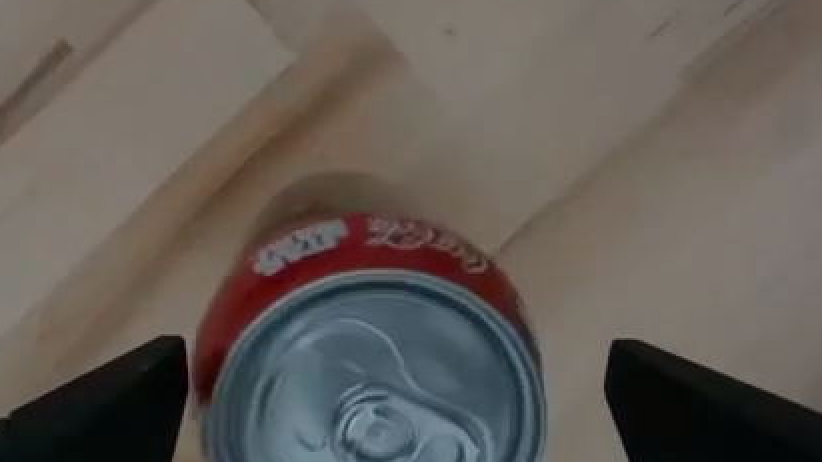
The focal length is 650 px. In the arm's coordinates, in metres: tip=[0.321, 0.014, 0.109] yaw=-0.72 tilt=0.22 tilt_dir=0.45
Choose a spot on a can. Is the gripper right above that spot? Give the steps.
Can: at (369, 385)
Going straight down, the gripper lands at: (404, 371)
Offset right in the picture ~ -0.006 m
Offset up in the picture ~ -0.001 m
Picture right, in the arm's axes = (cos(yaw), sin(yaw)) = (cos(-0.72), sin(-0.72)) = (0.752, -0.659)
Picture up, in the arm's axes = (-sin(yaw), cos(yaw)) = (0.659, 0.752)
Move = offset right * picture right + offset up * picture up = -0.006 * (0.752, -0.659) + (-0.001) * (0.659, 0.752) = (-0.005, 0.003) m
New position = tip + move = (0.321, 0.014) + (-0.005, 0.003) = (0.316, 0.017) m
Distance to move = sqrt((-0.005)**2 + 0.003**2) = 0.006 m
Lined up (within 0.02 m)? 0.006 < 0.02, so yes
